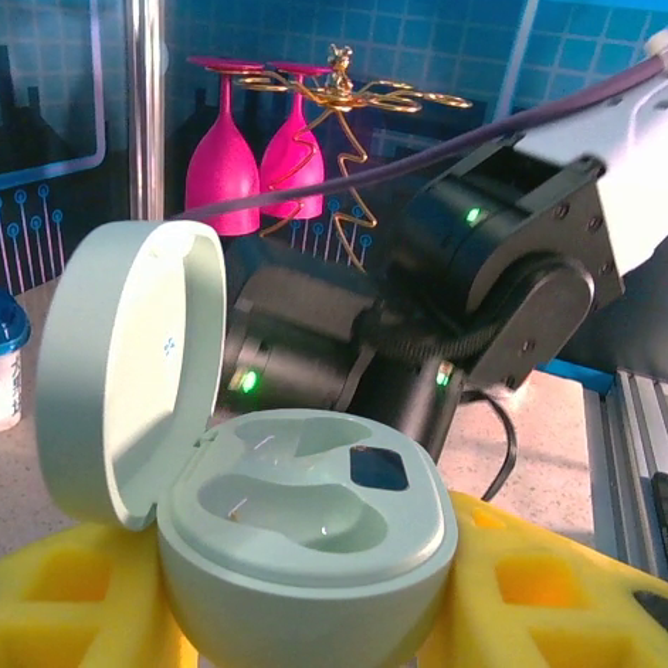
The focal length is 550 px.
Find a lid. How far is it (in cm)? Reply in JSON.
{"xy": [105, 312], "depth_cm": 5.7}
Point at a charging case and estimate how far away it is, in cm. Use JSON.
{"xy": [307, 525], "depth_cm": 6.9}
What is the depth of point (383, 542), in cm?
6.3
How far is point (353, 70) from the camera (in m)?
0.70
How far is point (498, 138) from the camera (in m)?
0.24
